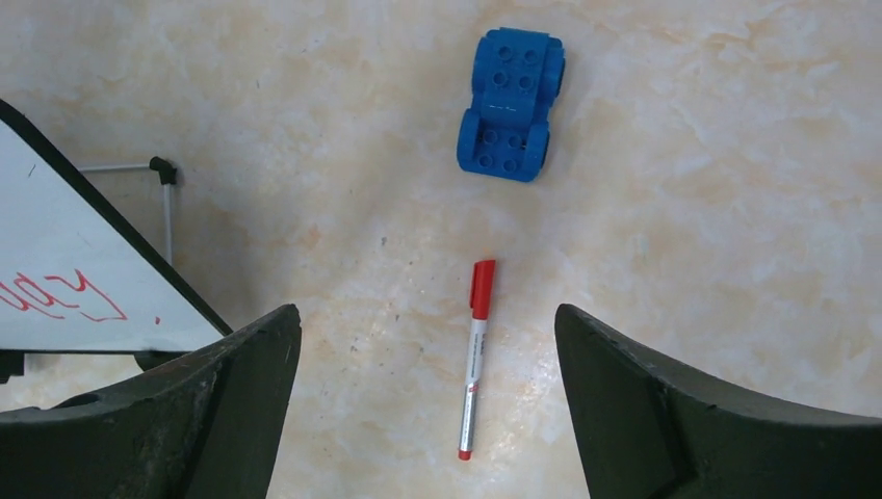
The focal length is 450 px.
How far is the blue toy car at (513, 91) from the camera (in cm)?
27.7
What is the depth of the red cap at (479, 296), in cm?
30.5
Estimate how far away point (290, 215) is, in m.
0.341
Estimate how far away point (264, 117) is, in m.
0.343
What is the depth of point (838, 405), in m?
0.284
